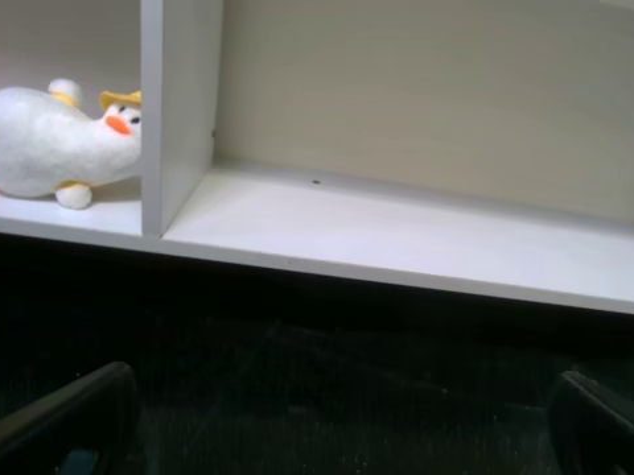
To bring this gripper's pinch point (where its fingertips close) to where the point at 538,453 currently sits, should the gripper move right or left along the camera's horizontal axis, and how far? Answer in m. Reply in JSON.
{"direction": "right", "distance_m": 0.146}

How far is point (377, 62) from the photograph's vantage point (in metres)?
0.421

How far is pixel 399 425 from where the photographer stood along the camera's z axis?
11.50 inches

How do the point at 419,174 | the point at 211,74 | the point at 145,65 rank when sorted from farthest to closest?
the point at 419,174, the point at 211,74, the point at 145,65

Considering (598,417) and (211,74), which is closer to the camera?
(598,417)

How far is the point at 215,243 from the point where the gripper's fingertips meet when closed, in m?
0.227

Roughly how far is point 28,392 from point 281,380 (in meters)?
0.158

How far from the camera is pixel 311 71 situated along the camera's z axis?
16.75 inches

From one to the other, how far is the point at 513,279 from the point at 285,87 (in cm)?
27.9

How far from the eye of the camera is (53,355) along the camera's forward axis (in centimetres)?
30.6

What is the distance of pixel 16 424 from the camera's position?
69mm

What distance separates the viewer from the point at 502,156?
464 mm

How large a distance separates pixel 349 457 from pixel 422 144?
1.049 feet

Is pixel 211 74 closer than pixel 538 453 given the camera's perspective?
No

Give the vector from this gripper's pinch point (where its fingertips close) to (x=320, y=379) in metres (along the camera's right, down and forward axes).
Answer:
(-0.004, 0.075, 0.222)

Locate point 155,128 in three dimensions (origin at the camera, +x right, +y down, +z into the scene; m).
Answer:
(-0.099, -0.067, 0.272)

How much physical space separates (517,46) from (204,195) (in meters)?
0.332

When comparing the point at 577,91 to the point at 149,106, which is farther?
the point at 577,91

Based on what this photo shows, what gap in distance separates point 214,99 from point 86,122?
0.478 feet

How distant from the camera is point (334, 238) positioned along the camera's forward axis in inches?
13.47

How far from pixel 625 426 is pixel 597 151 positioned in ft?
1.602

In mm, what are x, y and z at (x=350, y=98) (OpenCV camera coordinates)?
(35, -141, 437)

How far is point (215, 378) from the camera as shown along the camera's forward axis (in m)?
0.309

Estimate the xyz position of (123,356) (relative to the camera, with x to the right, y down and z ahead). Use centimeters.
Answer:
(-13.6, 8.5, 31.3)

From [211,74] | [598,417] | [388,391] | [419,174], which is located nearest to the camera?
[598,417]

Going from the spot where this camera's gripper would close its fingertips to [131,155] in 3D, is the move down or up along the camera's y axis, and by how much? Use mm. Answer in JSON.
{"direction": "up", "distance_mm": 86}

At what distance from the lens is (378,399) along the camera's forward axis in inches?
12.21
